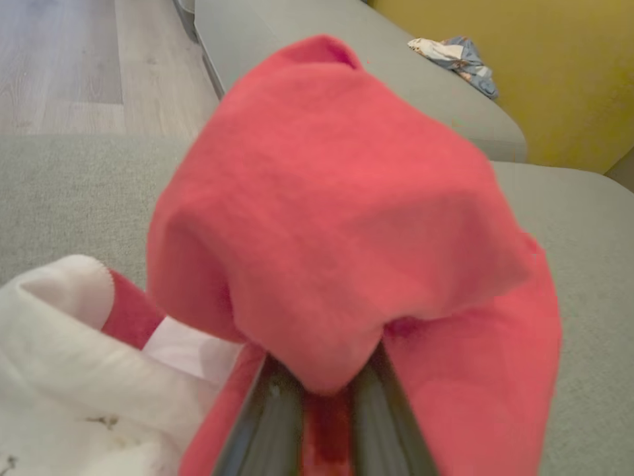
The point at 607,77 sits 68.1cm from the camera.
Looking through the camera, the seat @ 629,297 is about 32.3cm away.
The camera is separated from the point at 160,30 by 136.0cm.
Comparing the point at 588,193 with the point at 451,104, the object at greater depth is the point at 451,104.
Of the point at 135,79 and the point at 42,112, the more distant from the viewpoint is the point at 135,79.
From the lens, the point at 570,297 is about 29.3cm away.
